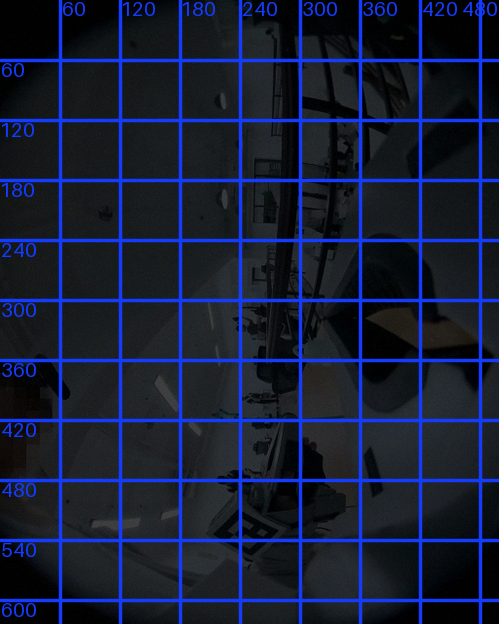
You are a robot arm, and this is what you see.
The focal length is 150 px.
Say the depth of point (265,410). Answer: 5.30 m.
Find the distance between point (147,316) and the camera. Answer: 1.32 m.
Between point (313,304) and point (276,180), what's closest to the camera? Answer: Point (313,304).
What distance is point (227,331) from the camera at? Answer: 5.86 m.
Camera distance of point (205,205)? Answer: 4.36 m.
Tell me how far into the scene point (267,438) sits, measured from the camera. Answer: 4.59 m.
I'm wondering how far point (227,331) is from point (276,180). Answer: 6.56 m.
